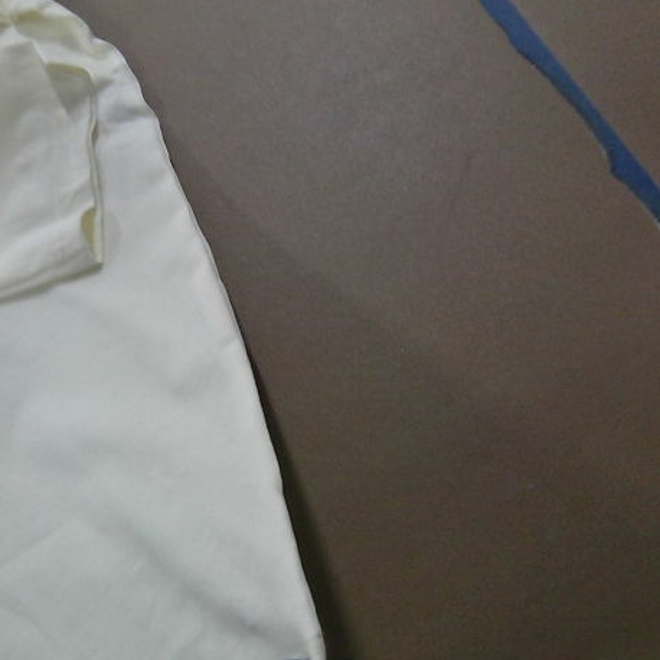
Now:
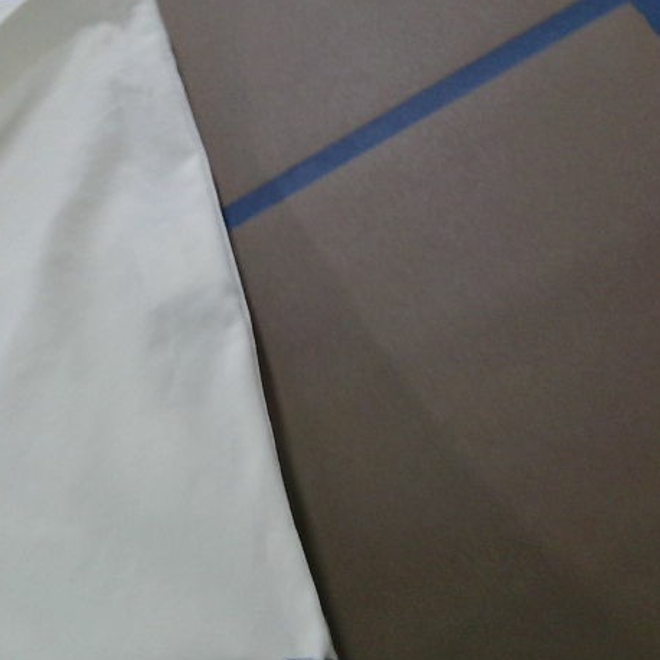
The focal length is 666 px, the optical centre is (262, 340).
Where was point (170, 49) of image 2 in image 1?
out of view
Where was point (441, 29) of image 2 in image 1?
out of view
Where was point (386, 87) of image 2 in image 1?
out of view
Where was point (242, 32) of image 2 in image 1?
out of view
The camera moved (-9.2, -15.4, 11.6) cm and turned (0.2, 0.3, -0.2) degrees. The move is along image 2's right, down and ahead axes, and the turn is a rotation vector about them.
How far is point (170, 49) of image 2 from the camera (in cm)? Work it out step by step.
Match in image 1: out of view, so can't triangulate
Depth ≈ 27.6 cm
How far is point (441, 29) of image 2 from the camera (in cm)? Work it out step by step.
Match in image 1: out of view, so can't triangulate
Depth ≈ 24.1 cm
